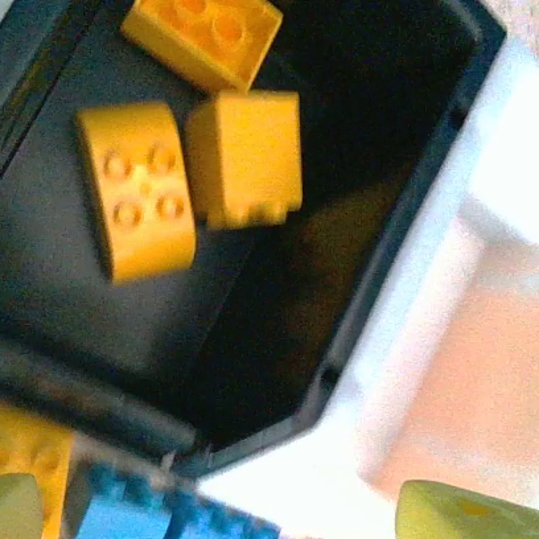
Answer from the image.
Q1. If an outpainting tool extended the scene outward past the yellow brick at (x=243, y=138), away from the blue brick at (x=118, y=515), which border would grow, right or left?
A: left B: right
A1. B

Q2. Going from the top of the image toward the bottom, which do you get to later: the yellow lego at (x=132, y=142) or the blue brick at (x=118, y=515)?
A: the yellow lego B: the blue brick
A2. B

Q3. What sign is the yellow lego at (x=132, y=142)'s horizontal offset from centre if rightward counts as positive, positive or negative?
A: negative B: positive
A3. A

Q4. Filling the blank in 'the yellow brick at (x=243, y=138) is to the ___ of the blue brick at (x=118, y=515)', which word makes it false, left or right?
A: left B: right
A4. A

